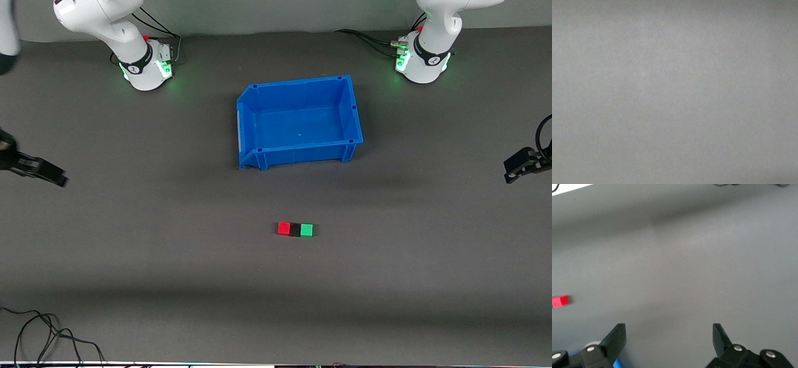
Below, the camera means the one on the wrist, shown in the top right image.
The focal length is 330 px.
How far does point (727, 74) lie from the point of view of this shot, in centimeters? Approx. 54.3 cm
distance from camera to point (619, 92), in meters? Approx. 0.570 m
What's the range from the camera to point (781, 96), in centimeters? Approx. 52.8 cm
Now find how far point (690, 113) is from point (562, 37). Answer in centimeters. Approx. 25.0 cm
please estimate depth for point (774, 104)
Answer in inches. Approx. 20.8 in
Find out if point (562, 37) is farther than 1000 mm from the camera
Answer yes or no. No
